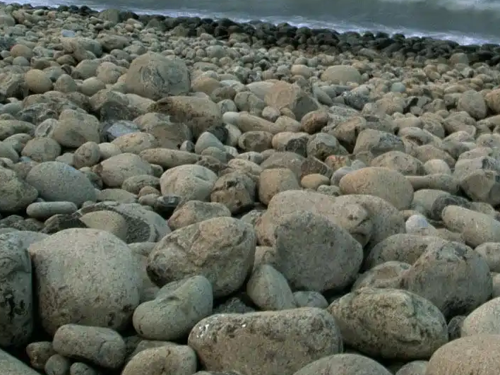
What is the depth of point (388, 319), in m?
2.30
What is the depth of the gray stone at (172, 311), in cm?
232.0
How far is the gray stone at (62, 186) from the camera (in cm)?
328.3
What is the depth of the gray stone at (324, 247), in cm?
276.4
